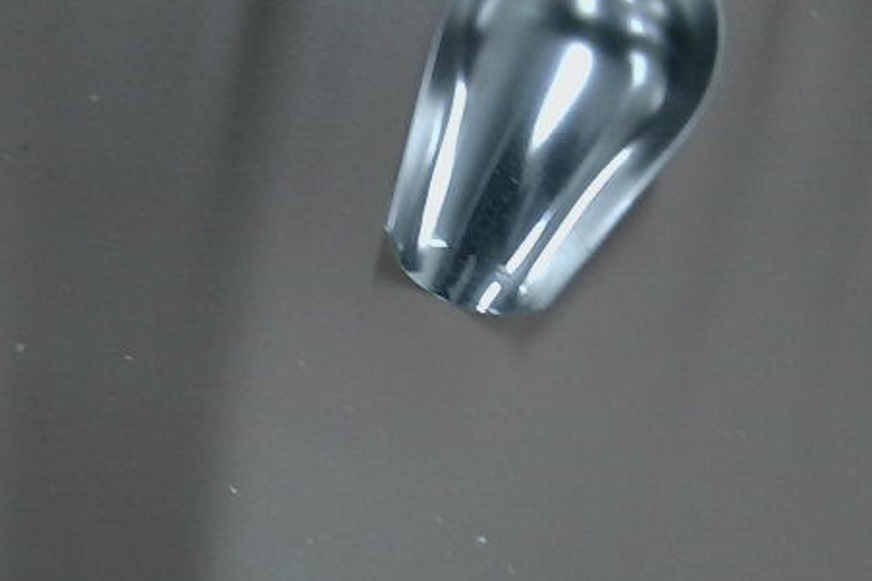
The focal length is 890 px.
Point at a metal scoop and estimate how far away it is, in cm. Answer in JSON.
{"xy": [573, 56], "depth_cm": 32.4}
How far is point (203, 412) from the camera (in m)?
0.358
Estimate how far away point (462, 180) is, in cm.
33.2
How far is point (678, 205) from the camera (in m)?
0.353
